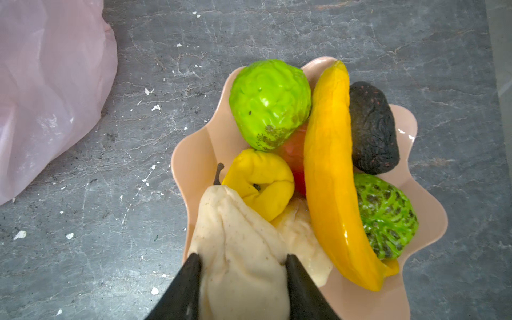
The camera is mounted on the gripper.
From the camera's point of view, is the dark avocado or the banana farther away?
the dark avocado
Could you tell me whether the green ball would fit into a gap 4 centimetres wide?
no
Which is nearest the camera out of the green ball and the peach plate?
the green ball
